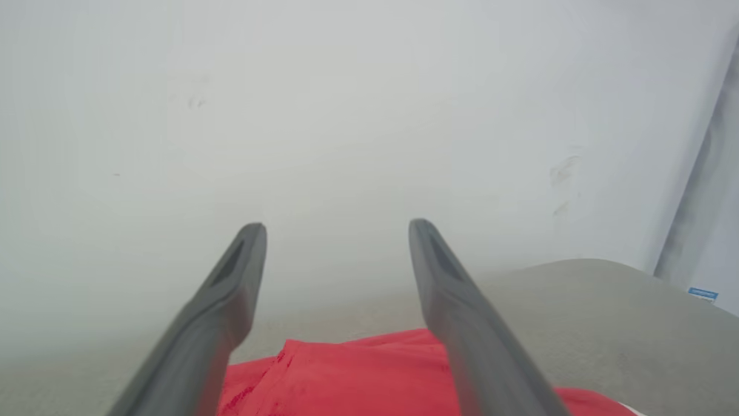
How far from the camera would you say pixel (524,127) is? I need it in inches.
About 28.2 in

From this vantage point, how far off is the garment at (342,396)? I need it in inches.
About 11.6 in

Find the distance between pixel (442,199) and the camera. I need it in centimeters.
About 68.6 cm

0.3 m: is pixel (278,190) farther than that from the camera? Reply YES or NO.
YES

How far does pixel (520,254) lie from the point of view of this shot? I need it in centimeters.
About 82.7 cm

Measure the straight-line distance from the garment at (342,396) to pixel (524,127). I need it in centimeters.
About 61.6 cm

